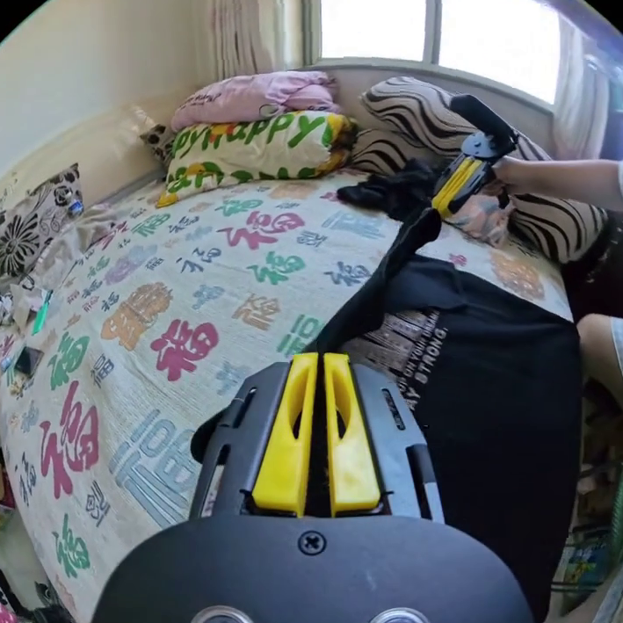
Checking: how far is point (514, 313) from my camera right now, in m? 0.490
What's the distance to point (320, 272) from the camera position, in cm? 60.4
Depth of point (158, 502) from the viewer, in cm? 26.8
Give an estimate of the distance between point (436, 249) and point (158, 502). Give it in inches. 35.1
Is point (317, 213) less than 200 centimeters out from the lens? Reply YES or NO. YES
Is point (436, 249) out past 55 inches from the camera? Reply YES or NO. NO
